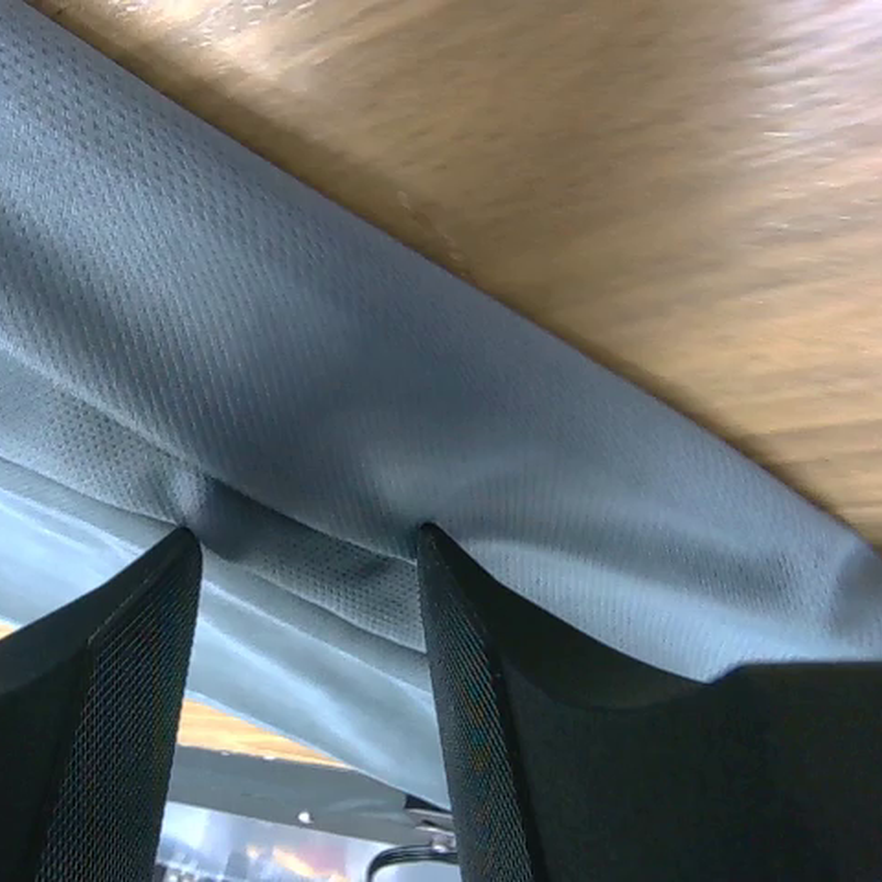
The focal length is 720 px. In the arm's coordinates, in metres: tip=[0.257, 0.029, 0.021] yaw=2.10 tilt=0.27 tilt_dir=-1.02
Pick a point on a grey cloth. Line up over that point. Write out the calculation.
Grey cloth: at (293, 368)
Spot straight below the gripper: (307, 530)
Offset right in the picture ≈ -0.002 m
Offset up in the picture ≈ 0.045 m
Picture right, in the arm's axes = (cos(yaw), sin(yaw)) = (cos(2.10), sin(2.10)) = (-0.505, 0.863)
Picture up, in the arm's axes = (-sin(yaw), cos(yaw)) = (-0.863, -0.505)
Move = offset right × picture right + offset up × picture up = -0.002 × (-0.505, 0.863) + 0.045 × (-0.863, -0.505) = (-0.038, -0.024) m
Target = tip + move = (0.257, 0.029) + (-0.038, -0.024) = (0.219, 0.005) m
Length of the move = √((-0.038)² + (-0.024)²) = 0.045 m
Lined up before moving (within 0.02 m)? 0.045 ≥ 0.02, so no
